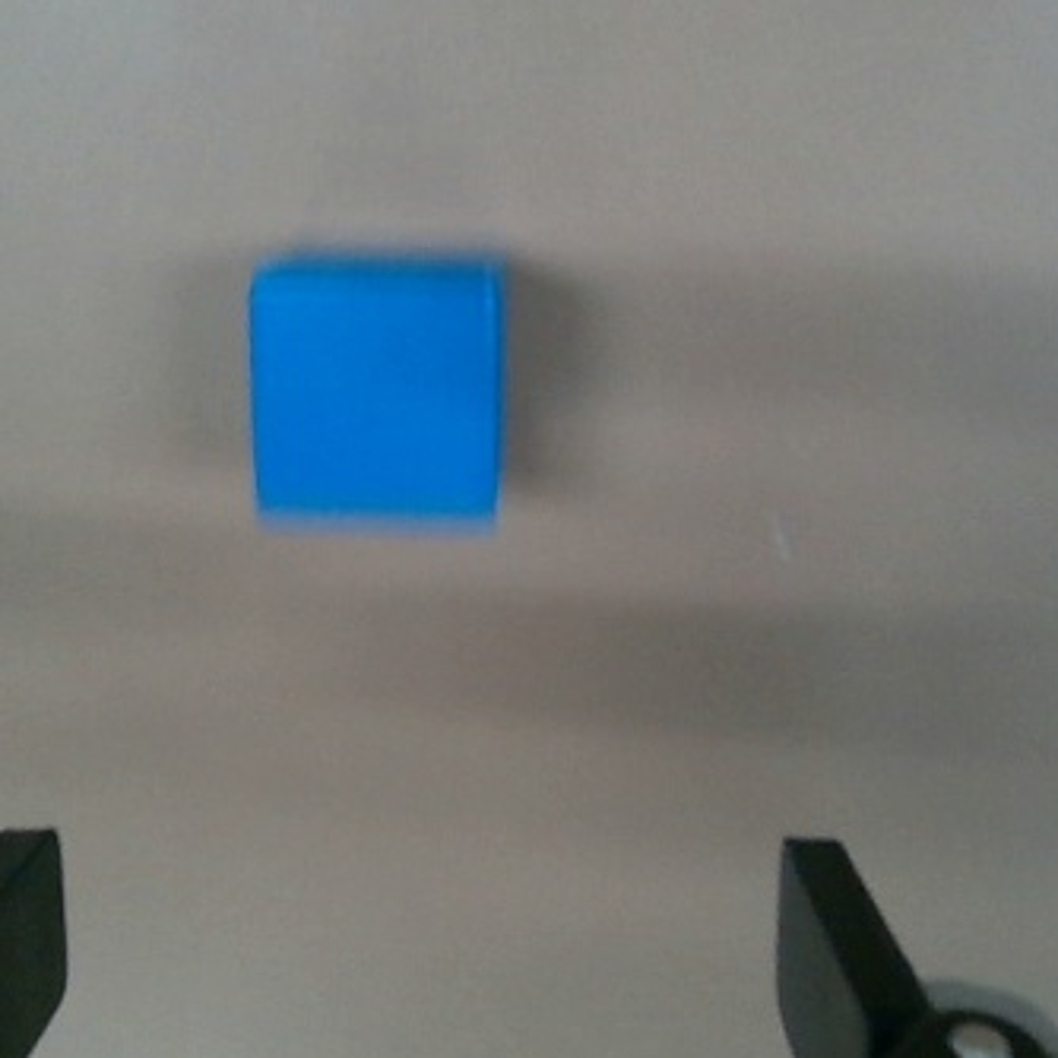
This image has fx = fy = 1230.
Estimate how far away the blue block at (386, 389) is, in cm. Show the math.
Actual size ≈ 4.8 cm
Edge pixels: (251, 389), (502, 389)
Size in the image = 502 - 251 = 251 px
Depth = focal length · actual size / size in the image = 1230 · 4.8 / 251 = 23.5 cm
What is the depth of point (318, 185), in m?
0.275
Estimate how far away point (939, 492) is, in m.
0.293
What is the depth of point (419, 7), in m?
0.265
